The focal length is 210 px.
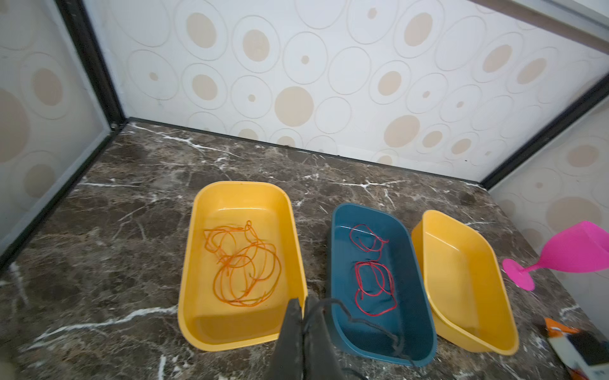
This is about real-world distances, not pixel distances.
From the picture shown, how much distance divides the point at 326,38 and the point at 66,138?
22.33 inches

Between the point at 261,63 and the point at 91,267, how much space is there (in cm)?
46.9

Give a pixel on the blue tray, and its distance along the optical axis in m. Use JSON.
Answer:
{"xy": [408, 279], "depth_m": 0.385}

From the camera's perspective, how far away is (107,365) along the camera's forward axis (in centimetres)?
25.5

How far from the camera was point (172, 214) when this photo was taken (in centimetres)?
39.3

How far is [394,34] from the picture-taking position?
0.462 meters

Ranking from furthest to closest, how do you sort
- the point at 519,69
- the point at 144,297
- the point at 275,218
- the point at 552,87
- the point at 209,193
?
the point at 552,87
the point at 519,69
the point at 275,218
the point at 209,193
the point at 144,297

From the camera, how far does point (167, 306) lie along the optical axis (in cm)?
30.6

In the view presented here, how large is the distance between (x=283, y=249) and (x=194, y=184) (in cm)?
22.9

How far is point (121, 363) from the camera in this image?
10.18 inches

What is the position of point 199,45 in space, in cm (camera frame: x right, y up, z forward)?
(-21.9, 29.0, 45.7)

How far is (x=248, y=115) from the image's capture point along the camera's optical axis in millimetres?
574

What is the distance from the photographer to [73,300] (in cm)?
28.4

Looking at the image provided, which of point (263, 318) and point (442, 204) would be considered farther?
point (442, 204)

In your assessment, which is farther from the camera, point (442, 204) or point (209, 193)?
point (442, 204)

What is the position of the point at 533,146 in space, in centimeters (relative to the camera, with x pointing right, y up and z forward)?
(72.4, 12.6, 66.6)

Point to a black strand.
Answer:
[365,323]

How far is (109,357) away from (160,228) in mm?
172

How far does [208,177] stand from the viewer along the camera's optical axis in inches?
18.46
